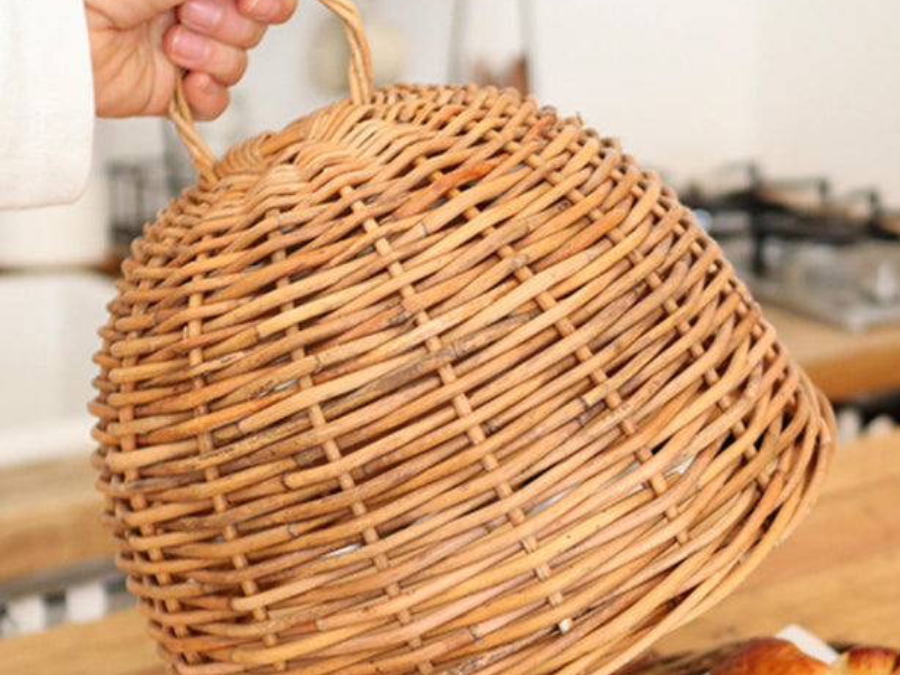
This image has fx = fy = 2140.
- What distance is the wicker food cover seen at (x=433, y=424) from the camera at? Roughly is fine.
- 0.74 m.
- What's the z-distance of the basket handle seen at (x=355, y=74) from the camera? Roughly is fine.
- 0.85 m.
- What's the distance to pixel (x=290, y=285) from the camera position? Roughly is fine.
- 0.75 m.
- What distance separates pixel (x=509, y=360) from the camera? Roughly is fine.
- 0.75 m.
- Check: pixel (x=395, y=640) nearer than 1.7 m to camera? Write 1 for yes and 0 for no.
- 1
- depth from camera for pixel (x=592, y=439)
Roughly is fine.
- 0.75 m.
